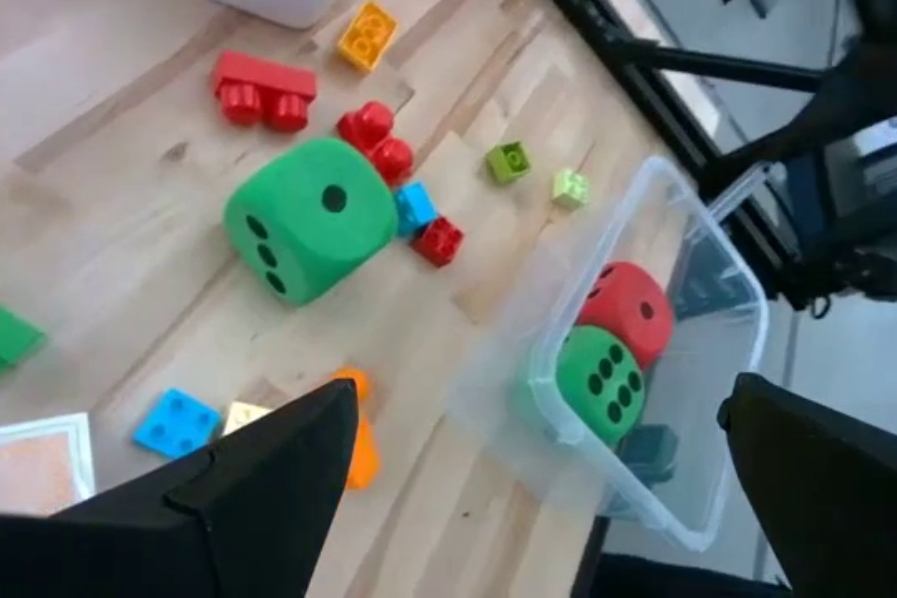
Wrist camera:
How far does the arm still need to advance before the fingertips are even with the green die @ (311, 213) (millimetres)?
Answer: 213mm
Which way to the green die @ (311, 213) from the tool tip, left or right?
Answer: Left
